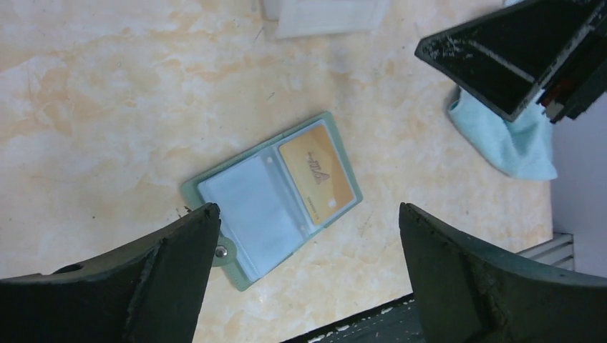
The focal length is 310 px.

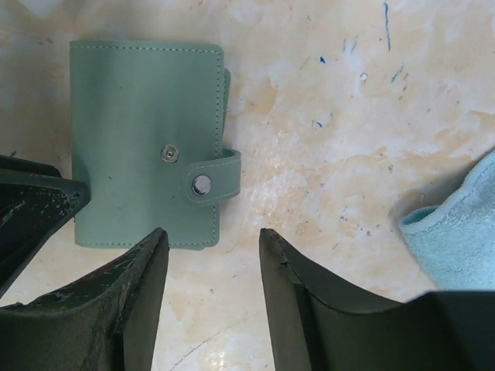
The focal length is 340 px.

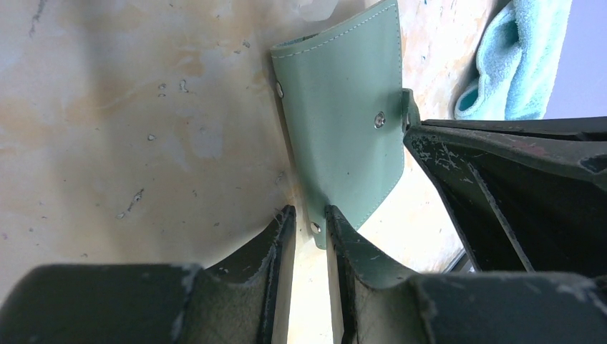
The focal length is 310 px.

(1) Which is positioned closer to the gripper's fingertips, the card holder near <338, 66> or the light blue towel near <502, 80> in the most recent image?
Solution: card holder
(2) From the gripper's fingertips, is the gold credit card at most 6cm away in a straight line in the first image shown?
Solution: No
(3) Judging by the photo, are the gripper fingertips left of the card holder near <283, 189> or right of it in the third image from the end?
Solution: right
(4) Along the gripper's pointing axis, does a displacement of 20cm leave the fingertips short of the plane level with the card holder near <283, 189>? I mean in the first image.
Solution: No
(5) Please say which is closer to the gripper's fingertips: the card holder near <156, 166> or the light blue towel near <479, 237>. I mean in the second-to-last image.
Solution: card holder
